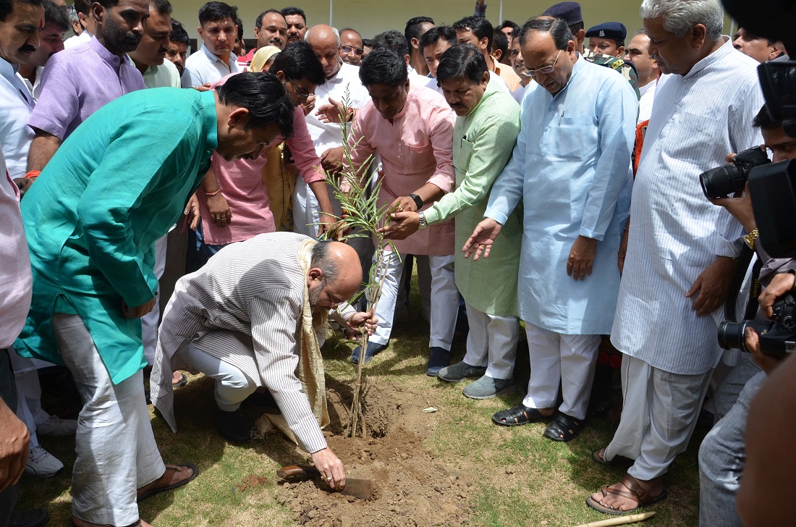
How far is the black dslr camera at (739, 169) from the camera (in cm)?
232.4
